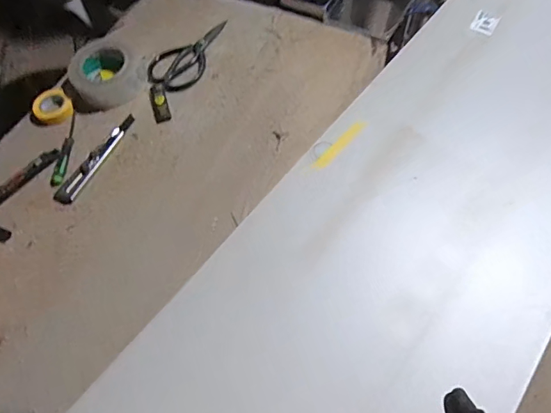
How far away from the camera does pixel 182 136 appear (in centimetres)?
72.9

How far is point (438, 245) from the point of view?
0.604m

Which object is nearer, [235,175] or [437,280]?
[437,280]

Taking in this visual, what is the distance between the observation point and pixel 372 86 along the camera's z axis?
0.724 meters

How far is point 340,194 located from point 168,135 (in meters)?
0.301

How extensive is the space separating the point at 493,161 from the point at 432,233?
162 millimetres

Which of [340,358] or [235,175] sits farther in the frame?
[235,175]

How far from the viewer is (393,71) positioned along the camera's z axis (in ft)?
2.426

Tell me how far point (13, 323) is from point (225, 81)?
0.494 meters

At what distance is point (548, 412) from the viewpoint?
131.1 cm

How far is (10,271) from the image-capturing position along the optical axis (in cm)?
62.4

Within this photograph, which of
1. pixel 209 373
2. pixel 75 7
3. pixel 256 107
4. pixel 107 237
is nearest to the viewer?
pixel 209 373

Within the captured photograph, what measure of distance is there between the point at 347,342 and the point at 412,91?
16.42 inches

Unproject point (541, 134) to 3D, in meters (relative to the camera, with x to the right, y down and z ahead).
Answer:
(0.411, -0.111, 0.691)

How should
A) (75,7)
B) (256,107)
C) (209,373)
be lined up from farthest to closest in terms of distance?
1. (75,7)
2. (256,107)
3. (209,373)

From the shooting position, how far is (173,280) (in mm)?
608

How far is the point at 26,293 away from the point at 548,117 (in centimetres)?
81.7

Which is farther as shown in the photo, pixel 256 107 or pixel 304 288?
pixel 256 107

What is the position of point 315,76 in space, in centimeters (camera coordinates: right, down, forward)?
(7.0, -22.7, 77.9)

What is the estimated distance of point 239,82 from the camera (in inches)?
30.92

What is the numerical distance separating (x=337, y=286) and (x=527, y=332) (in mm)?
234

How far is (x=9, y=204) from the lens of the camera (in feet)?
2.225

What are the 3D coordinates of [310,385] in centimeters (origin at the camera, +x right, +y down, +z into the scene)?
(4.2, 21.2, 52.9)
